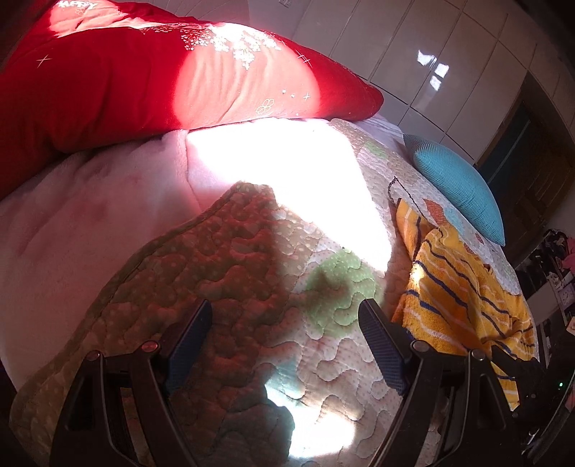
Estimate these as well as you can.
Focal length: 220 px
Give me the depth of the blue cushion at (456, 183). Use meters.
Approximately 0.450 m

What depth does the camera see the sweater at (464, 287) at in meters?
Approximately 0.177 m

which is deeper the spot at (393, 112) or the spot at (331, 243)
The spot at (393, 112)

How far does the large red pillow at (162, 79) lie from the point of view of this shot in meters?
Approximately 0.148 m

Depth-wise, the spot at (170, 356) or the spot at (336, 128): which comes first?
The spot at (170, 356)

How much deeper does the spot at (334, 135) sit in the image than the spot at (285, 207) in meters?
Approximately 0.204 m

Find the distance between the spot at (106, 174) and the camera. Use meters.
Approximately 0.156 m

